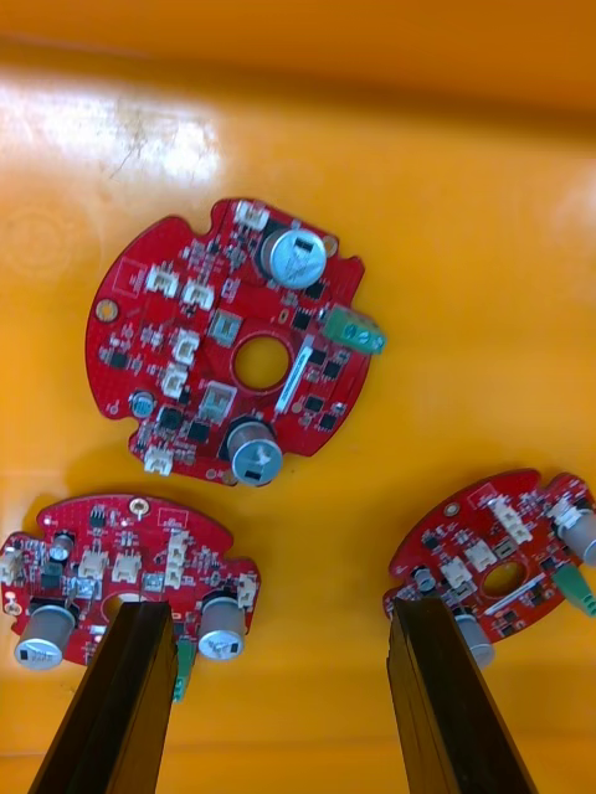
If I poke the round red circuit board @ <99, 534> on its left side, will it slide toward the centre of the photo? yes
Which way should I slide the picture under the crop box to centre the round red circuit board @ <99, 534>, left or right? right
Measured horizontally, which side edge of the photo is a longer distance from the metal cylinder @ <46, 638>: right or left? right
